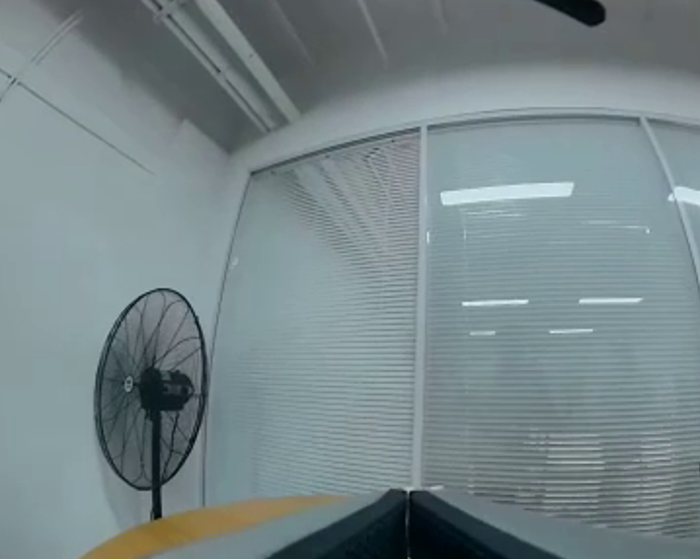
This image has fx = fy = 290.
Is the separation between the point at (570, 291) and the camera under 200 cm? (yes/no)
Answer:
yes
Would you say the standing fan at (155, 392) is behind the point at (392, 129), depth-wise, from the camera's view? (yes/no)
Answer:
no
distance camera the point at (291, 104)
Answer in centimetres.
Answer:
~182.8 cm
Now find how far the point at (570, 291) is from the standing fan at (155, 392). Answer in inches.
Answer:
~63.0 in
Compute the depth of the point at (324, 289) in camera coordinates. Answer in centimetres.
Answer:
~129.8 cm
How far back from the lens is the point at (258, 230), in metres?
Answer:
~1.636 m
